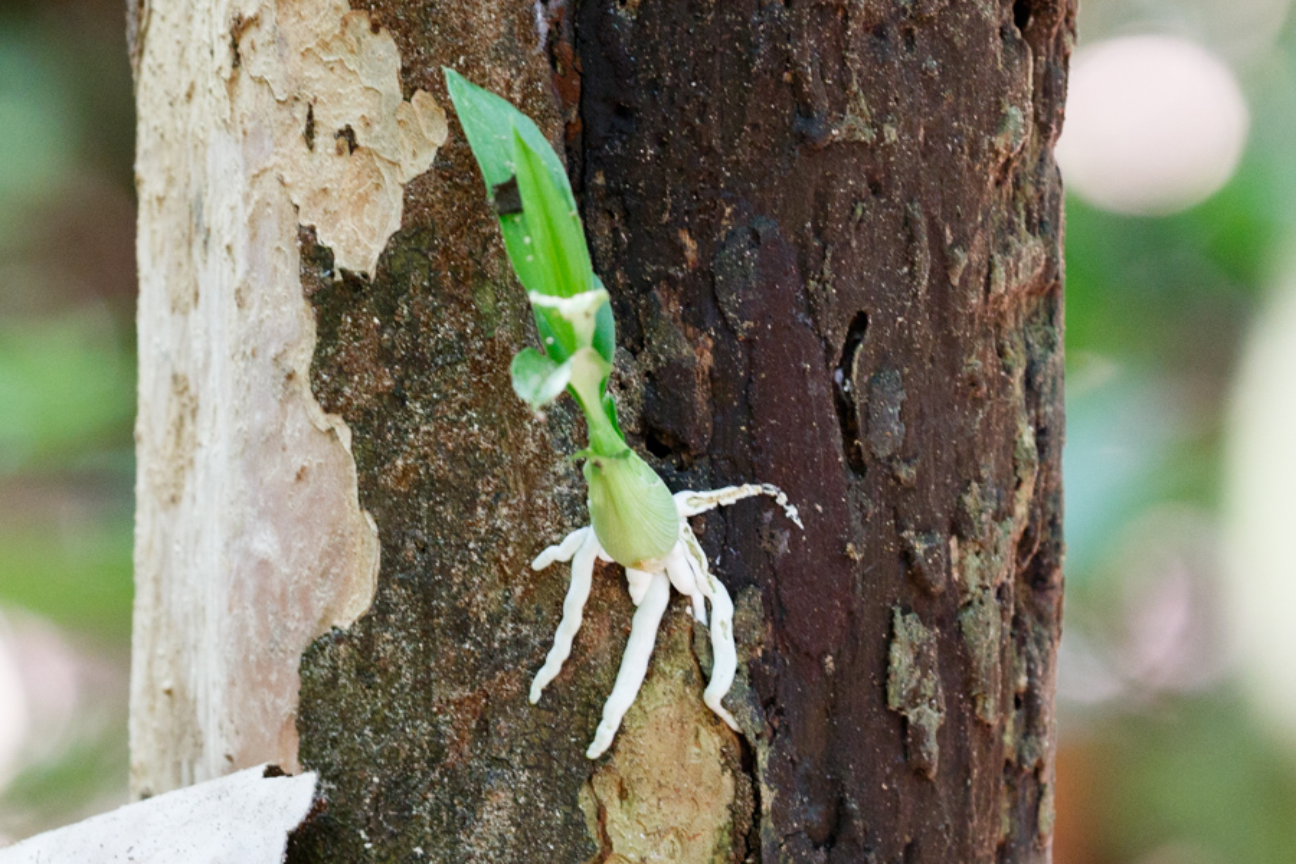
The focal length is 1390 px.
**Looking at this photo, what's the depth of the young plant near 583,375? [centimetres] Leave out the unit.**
13.1

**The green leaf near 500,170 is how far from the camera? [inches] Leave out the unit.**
5.5

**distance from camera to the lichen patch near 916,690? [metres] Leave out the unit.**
0.170

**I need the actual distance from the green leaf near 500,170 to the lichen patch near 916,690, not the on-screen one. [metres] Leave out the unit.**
0.081

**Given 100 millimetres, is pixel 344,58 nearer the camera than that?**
Nope.

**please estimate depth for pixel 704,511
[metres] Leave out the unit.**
0.161

